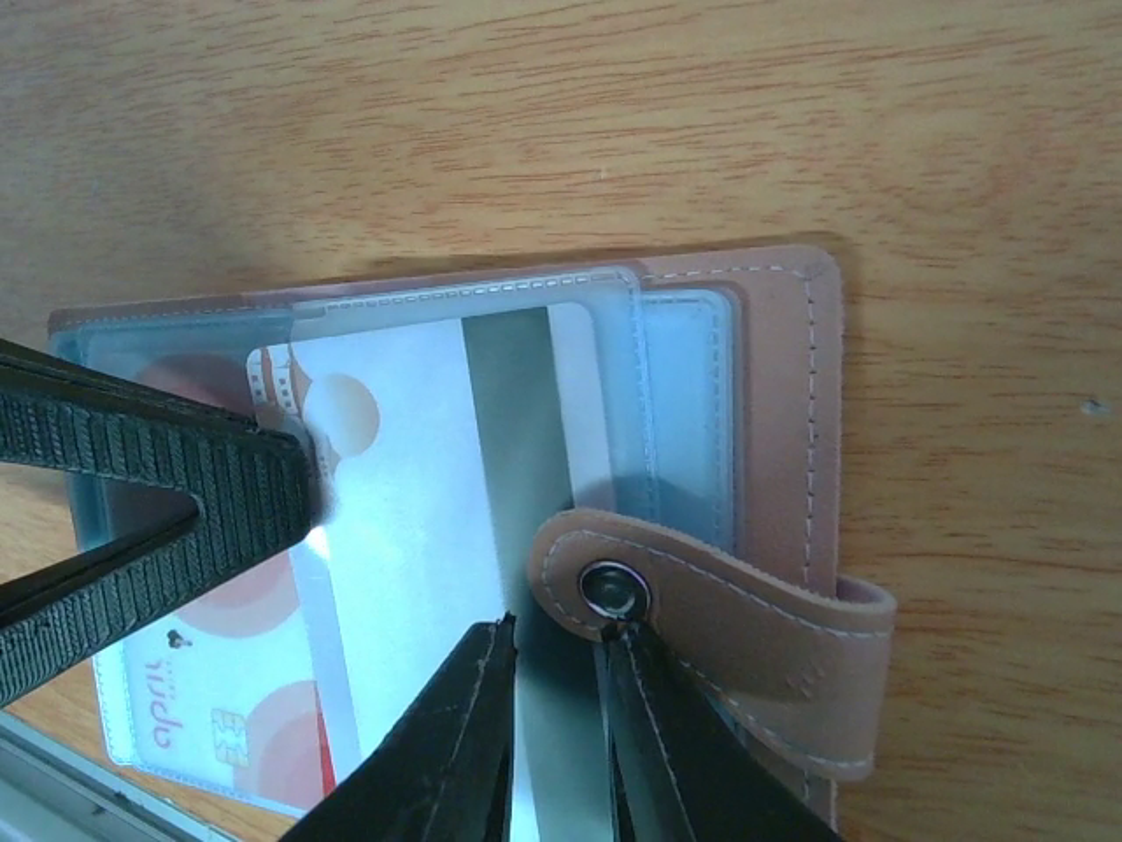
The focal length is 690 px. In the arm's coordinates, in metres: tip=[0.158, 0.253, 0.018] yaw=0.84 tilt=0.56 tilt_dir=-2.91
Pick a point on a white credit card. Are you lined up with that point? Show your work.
White credit card: pixel (458, 430)
Where the gripper would land: (569, 652)
Error right in the image ≈ -0.017 m
Error up in the image ≈ 0.031 m
Image right, in the arm's axes = (cos(yaw), sin(yaw)) = (cos(0.84), sin(0.84)) = (0.667, 0.745)
Image up, in the arm's axes = (-sin(yaw), cos(yaw)) = (-0.745, 0.667)
Move = error right × image right + error up × image up = -0.017 × (0.667, 0.745) + 0.031 × (-0.745, 0.667) = (-0.034, 0.008) m
Target = tip + move = (0.158, 0.253) + (-0.034, 0.008) = (0.124, 0.261) m
Length of the move = √((-0.034)² + 0.008²) = 0.035 m
Lined up (within 0.02 m)? 0.035 ≥ 0.02, so no
